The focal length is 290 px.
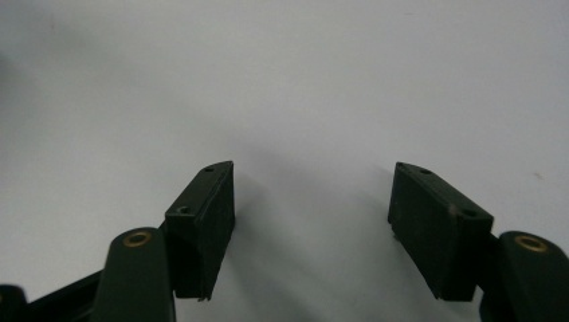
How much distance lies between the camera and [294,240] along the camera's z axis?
0.103 metres

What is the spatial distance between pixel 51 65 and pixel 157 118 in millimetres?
74

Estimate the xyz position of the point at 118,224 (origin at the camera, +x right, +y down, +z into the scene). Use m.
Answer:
(-0.061, 0.024, 0.107)

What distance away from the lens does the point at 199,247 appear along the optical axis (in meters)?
0.062

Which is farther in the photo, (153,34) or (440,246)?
(153,34)

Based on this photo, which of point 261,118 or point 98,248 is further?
point 261,118

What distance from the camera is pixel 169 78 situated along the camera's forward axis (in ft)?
0.478

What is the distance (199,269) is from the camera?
63mm

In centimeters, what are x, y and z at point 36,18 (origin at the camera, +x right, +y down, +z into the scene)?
(-14.8, -8.5, 17.4)

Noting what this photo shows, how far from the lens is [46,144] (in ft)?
0.415

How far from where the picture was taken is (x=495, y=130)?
0.415 feet

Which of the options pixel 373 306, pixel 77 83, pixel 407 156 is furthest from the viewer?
pixel 77 83

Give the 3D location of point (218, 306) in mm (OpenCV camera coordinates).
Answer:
(-21, 46, 92)

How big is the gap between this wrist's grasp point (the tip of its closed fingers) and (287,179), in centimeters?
0.8

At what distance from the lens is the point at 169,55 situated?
0.507 feet

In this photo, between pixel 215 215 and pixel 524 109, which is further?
pixel 524 109

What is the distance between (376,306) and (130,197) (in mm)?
96

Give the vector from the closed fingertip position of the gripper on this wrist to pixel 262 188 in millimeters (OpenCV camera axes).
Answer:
(-17, 4, 1)

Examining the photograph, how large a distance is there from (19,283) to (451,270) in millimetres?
130

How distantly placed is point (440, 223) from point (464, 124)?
0.083m

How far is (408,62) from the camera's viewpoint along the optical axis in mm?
149

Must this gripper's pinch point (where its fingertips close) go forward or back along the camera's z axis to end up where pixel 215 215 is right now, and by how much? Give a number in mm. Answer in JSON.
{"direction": "back", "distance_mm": 41}

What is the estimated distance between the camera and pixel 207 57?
15.3 cm

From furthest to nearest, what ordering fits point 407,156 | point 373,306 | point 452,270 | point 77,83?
1. point 77,83
2. point 407,156
3. point 373,306
4. point 452,270

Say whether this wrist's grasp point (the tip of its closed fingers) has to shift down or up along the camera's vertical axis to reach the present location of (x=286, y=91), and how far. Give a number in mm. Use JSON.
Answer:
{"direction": "up", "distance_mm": 40}

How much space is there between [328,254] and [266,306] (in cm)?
2.6

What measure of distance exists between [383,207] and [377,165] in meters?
0.018
